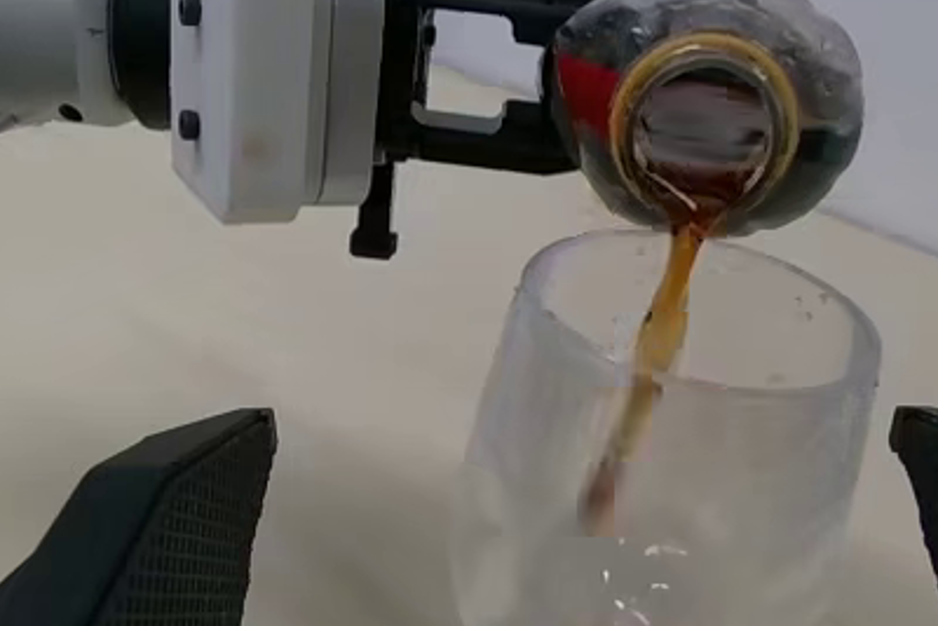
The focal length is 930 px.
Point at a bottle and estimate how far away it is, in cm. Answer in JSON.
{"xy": [702, 90], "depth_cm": 14.8}
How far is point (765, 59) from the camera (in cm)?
14.5
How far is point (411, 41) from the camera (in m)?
0.198
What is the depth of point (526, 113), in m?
0.218
